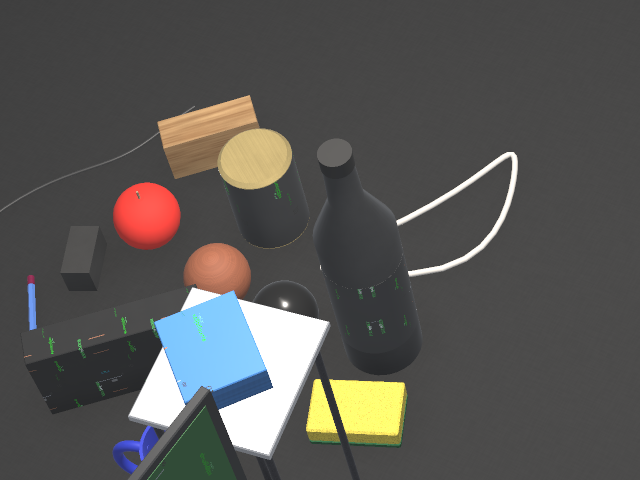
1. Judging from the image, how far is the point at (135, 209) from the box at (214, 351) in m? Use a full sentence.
The Euclidean distance from the point at (135, 209) to the box at (214, 351) measures 0.46 meters.
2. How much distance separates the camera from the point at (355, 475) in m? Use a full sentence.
The point at (355, 475) lies at roughly 1.72 meters from the camera.
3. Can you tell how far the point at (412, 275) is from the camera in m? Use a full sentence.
The distance from the camera to the point at (412, 275) is 1.91 meters.
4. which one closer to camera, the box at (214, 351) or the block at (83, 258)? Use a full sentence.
Out of the box at (214, 351) and the block at (83, 258), closest to the camera is the box.
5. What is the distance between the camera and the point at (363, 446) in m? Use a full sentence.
The camera's distance to the point at (363, 446) comes out to 1.81 meters.
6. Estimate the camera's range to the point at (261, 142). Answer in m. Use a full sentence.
In camera coordinates, the point at (261, 142) has a depth of 1.90 meters.
